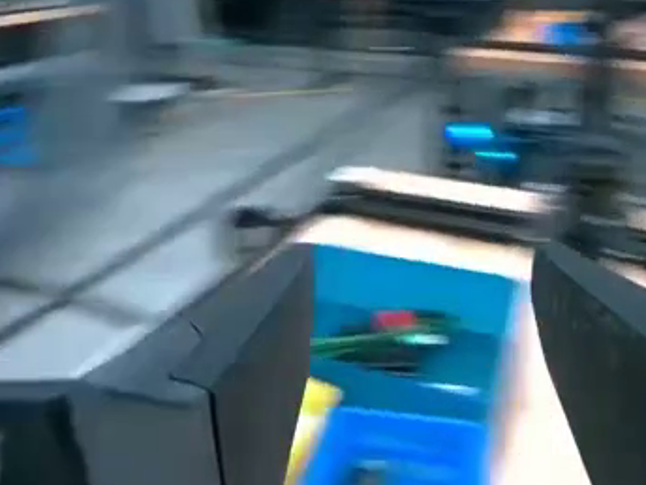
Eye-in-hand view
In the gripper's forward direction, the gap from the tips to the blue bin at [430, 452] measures 25.7 centimetres.
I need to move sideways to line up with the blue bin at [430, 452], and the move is 3.1 centimetres right.
